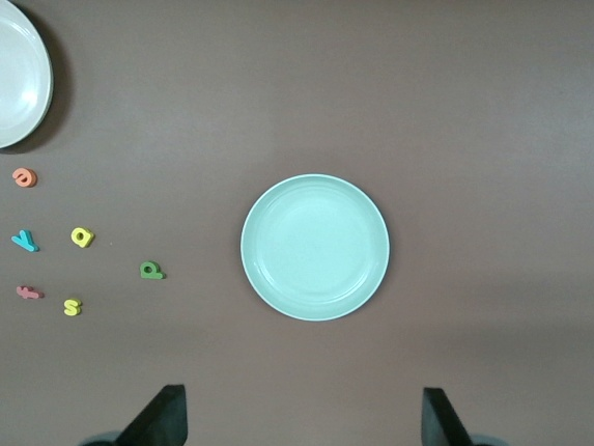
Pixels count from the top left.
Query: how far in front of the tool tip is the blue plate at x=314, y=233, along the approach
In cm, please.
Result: 39.3 cm
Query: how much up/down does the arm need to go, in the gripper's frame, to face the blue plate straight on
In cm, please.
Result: up 3.7 cm
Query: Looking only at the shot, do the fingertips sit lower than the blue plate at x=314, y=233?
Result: yes
